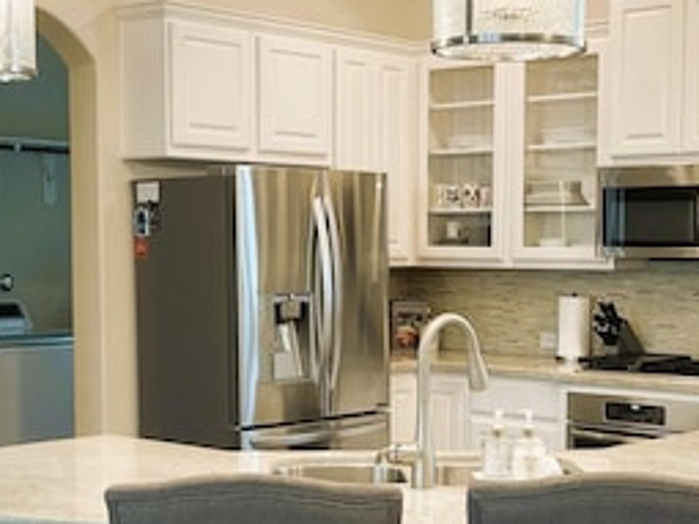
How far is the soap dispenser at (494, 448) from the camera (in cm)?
279.5
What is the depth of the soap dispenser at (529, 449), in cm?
279.0
